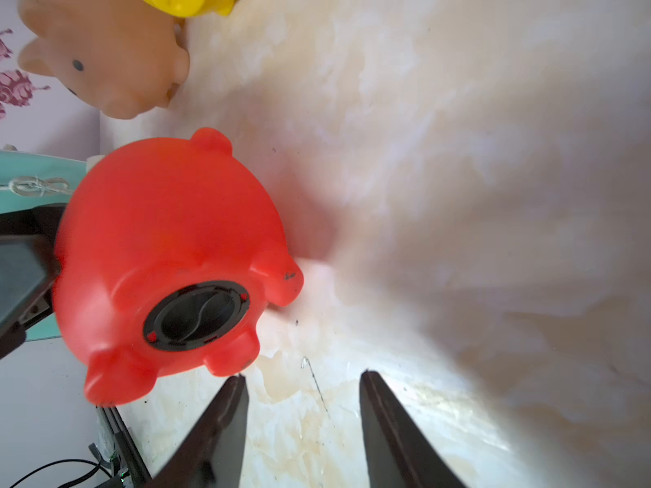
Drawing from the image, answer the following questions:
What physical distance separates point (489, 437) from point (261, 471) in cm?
15.7

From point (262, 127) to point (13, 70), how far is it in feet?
2.061

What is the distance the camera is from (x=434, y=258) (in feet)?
0.369

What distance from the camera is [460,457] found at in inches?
4.32

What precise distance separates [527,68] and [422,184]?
0.150 ft

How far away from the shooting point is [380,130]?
12.5 cm

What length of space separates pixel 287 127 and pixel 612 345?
16.0 cm

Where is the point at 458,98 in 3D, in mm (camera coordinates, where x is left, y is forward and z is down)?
(-49, 105, -51)

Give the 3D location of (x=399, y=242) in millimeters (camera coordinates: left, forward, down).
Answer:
(-31, 121, -1)

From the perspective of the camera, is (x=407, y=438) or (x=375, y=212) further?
(x=375, y=212)

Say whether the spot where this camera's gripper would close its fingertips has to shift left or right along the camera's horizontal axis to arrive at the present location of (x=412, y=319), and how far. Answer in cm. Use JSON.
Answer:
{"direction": "right", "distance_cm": 4.4}

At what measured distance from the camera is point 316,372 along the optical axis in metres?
0.154

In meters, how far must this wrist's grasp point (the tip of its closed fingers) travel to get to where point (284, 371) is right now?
0.081

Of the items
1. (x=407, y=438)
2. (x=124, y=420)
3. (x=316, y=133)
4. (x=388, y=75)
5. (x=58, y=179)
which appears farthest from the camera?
(x=124, y=420)

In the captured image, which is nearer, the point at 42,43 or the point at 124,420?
the point at 42,43

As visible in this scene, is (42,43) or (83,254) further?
(42,43)

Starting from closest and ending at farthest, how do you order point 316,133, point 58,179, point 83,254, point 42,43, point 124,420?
1. point 83,254
2. point 316,133
3. point 42,43
4. point 58,179
5. point 124,420

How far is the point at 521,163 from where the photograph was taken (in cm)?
9.5

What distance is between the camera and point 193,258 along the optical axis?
9.5cm

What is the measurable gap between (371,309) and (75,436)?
788 millimetres

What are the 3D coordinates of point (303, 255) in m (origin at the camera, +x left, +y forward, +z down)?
(0.014, 0.158, 0.006)

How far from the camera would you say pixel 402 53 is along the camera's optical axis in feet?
0.386

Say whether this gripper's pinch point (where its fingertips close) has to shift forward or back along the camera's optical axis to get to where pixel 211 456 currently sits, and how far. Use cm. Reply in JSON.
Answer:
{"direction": "back", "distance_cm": 3.4}

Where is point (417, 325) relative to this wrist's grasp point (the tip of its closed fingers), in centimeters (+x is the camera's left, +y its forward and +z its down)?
(-4.5, 2.1, -1.7)

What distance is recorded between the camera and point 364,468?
0.136m

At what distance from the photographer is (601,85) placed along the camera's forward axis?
0.083m

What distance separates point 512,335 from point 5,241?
17.6 cm
